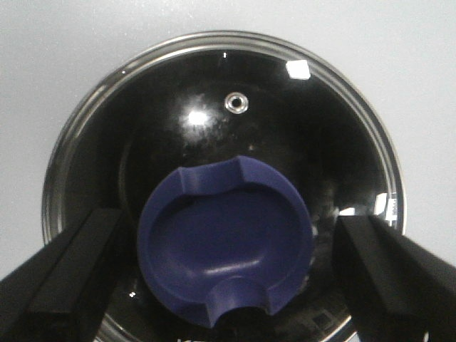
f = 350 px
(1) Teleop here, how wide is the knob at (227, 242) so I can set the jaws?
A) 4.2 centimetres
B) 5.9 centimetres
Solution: B) 5.9 centimetres
